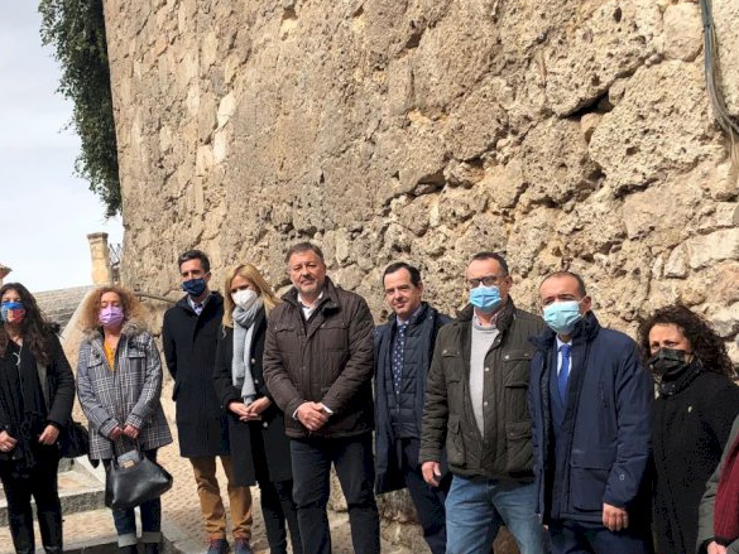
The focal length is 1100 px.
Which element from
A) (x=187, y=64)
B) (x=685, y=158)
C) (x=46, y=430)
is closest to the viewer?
(x=685, y=158)

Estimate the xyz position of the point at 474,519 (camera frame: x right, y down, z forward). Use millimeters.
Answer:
(398, 922, 4238)

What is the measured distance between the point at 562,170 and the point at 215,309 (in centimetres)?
227

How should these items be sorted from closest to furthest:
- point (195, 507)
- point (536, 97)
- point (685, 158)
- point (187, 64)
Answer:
point (685, 158)
point (536, 97)
point (195, 507)
point (187, 64)

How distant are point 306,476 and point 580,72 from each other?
2.14 m

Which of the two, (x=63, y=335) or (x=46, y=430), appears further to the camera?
(x=63, y=335)

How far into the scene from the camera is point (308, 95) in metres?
6.61

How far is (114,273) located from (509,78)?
58.9ft

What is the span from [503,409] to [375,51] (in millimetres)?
2455

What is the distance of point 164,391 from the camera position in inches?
370

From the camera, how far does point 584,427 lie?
372 cm

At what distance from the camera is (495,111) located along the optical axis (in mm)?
4830

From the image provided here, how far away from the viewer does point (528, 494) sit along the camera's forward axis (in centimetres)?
413

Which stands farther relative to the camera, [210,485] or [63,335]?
[63,335]

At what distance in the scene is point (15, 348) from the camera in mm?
5667

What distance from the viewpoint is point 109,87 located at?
38.4 ft

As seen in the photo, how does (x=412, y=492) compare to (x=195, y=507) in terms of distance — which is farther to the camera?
(x=195, y=507)

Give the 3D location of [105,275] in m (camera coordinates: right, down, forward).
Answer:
(-5.90, -0.03, 24.45)

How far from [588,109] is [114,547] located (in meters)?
3.63

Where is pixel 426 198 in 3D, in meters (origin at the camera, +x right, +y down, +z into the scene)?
(0.28, -0.39, 5.49)

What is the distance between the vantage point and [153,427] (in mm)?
5805

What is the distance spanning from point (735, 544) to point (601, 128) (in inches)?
68.9

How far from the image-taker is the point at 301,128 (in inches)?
265
